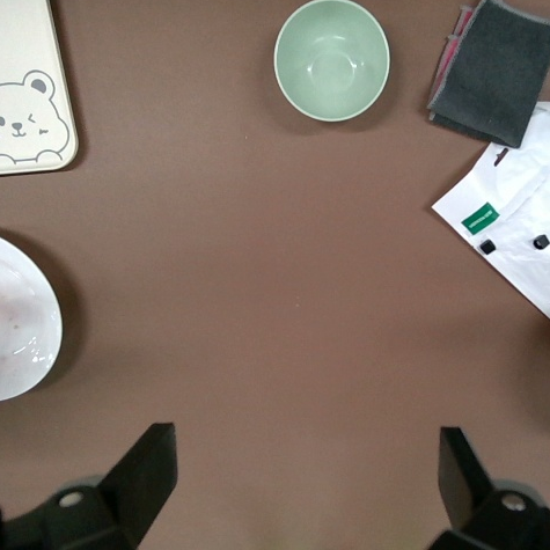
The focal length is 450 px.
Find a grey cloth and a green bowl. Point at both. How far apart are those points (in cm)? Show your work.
Grey cloth: pixel (485, 97), depth ≈ 50.6 cm
Green bowl: pixel (331, 52), depth ≈ 50.1 cm
Offset in the image plane ≈ 18.1 cm
Depth offset = 50.6 − 50.1 = 0.5 cm
Total distance = √(offset in the image plane² + depth offset²) = √(18.1² + 0.5²) = 18.1 cm
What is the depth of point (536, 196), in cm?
54.4
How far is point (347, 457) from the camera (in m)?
0.625
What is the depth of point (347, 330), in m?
0.585
